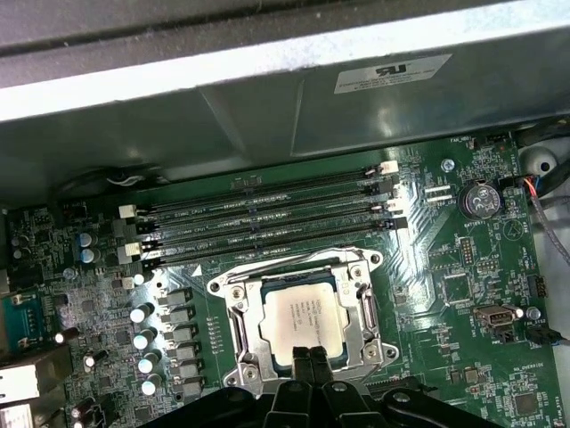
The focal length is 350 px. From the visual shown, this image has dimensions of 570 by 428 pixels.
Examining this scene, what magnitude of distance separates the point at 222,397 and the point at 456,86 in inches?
4.98

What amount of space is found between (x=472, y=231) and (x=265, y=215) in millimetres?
122

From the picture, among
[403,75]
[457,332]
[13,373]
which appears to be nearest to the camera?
[403,75]

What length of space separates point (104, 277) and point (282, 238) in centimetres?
10.6

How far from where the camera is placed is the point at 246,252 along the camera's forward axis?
0.659ft

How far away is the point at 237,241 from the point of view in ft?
0.670

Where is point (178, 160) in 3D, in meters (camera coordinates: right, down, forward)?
(-0.051, -0.028, 0.172)

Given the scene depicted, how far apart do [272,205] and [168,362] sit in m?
0.109

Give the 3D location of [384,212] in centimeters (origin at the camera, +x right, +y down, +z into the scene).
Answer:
(5.7, -0.4, 20.0)

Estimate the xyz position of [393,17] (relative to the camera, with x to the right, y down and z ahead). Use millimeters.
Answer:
(18, -34, 58)

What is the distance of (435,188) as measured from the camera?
0.207 m

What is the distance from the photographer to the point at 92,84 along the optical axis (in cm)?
5.7

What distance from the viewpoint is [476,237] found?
207mm

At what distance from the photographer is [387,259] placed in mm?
206

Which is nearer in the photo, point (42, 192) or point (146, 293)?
point (42, 192)

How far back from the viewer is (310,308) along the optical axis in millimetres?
197

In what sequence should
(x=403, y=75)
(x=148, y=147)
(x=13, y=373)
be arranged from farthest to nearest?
(x=13, y=373), (x=148, y=147), (x=403, y=75)

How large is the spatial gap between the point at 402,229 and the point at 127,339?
6.77 inches

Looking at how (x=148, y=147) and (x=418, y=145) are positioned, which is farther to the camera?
(x=418, y=145)

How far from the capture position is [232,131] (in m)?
0.138

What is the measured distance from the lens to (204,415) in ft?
0.314

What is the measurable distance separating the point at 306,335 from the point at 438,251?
91 millimetres

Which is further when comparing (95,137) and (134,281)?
(134,281)
